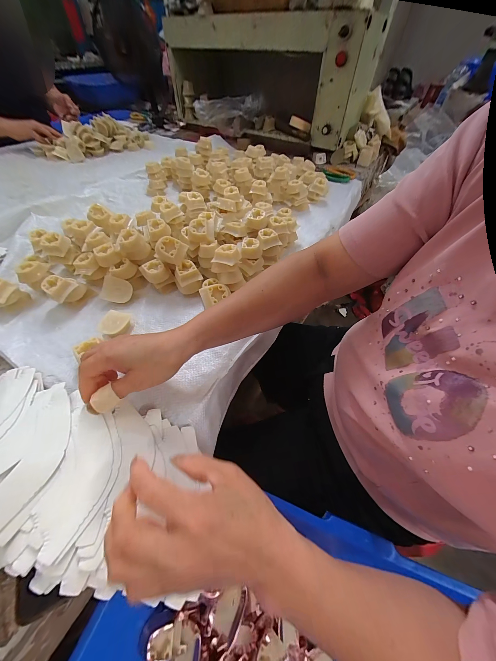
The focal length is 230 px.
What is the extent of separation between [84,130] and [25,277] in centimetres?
70.5

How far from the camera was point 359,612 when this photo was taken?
16.2cm

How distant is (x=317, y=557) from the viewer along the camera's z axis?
0.589 feet

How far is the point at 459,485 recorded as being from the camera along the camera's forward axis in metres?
0.168

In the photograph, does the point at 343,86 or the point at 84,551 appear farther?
the point at 343,86

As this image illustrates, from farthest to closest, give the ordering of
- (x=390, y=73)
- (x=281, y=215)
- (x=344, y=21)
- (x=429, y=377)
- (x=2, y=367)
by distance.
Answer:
(x=390, y=73)
(x=344, y=21)
(x=281, y=215)
(x=2, y=367)
(x=429, y=377)

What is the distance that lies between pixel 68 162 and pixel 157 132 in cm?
40.8

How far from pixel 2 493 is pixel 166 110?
1.638 m

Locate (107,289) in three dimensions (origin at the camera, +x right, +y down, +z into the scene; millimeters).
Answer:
(-229, -67, 379)

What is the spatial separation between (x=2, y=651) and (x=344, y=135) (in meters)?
1.241

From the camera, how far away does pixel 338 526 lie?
301 mm

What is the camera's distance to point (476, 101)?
3.782ft

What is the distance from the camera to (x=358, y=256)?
9.96 inches

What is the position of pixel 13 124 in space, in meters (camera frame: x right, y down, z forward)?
(-0.761, -0.667, 0.744)

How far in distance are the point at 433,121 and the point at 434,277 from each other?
1677 millimetres

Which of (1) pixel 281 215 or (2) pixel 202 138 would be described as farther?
(2) pixel 202 138

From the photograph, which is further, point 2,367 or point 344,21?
point 344,21

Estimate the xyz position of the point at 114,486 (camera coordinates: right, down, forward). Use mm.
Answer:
(-121, 140, 213)

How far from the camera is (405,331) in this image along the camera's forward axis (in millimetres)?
232

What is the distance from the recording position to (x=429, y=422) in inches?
7.36

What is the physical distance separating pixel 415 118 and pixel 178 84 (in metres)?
1.265

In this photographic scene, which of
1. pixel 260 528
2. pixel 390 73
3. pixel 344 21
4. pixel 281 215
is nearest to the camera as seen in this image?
pixel 260 528

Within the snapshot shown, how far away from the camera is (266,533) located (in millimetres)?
171
